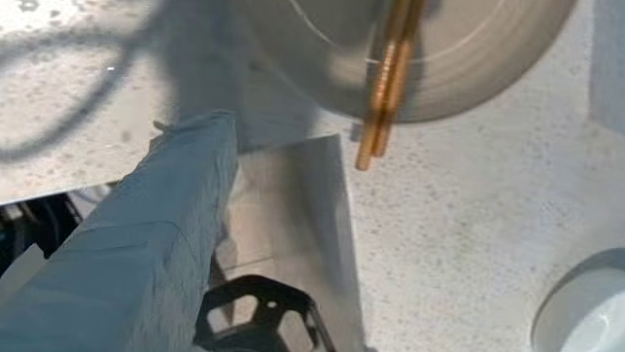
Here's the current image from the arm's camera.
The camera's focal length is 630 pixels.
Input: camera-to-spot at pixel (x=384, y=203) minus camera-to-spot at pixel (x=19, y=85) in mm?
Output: ~59 mm
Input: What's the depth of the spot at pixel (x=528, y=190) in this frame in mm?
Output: ~395 mm
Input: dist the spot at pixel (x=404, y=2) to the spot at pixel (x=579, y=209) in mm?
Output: ~197 mm
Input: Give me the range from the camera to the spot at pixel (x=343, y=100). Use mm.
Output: ~325 mm
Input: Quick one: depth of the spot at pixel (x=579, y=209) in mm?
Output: ~410 mm
